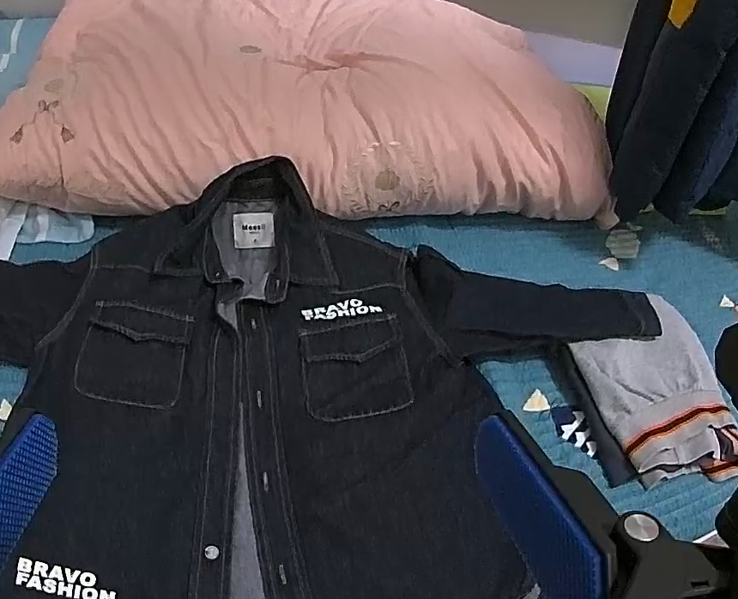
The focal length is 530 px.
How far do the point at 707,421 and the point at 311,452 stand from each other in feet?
1.578

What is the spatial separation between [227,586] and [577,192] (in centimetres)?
69.1

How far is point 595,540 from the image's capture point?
0.245ft

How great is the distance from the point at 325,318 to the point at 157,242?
0.234 m

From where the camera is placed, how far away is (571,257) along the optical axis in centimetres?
79.1

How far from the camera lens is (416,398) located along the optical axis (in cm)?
55.5

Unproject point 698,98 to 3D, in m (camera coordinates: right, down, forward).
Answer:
(0.447, -0.247, 0.558)

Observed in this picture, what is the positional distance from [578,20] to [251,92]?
3.422 ft

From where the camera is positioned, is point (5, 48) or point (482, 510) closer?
point (482, 510)

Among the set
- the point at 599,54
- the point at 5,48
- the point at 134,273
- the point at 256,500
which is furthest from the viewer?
the point at 599,54

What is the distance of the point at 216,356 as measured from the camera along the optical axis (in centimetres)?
55.4

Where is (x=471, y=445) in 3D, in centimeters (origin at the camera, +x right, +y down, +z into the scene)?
(11.0, 15.0, 52.8)

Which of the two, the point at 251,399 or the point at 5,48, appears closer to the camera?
the point at 251,399

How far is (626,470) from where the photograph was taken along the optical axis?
0.517 meters

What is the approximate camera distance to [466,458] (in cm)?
51.7

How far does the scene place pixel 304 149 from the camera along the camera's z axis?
65.1 cm

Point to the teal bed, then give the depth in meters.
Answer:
[687,272], 0.817 meters

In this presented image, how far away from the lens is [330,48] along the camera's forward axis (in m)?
0.732
